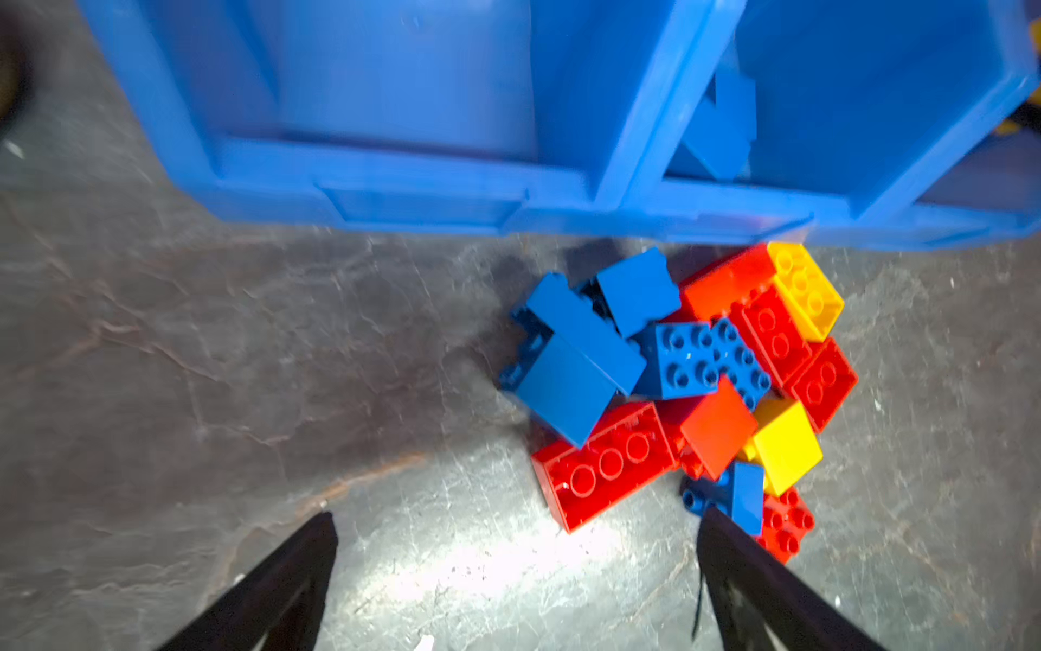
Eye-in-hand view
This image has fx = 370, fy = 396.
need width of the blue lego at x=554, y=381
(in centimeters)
Just about 4.4 cm.
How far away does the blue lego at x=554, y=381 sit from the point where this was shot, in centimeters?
Looks like 16.1 cm.
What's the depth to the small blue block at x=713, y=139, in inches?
Estimated at 7.8 in.
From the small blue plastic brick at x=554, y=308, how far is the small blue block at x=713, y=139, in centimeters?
They're about 12.9 cm apart.
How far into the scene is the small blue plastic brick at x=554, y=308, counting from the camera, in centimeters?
That's 16.5 cm.
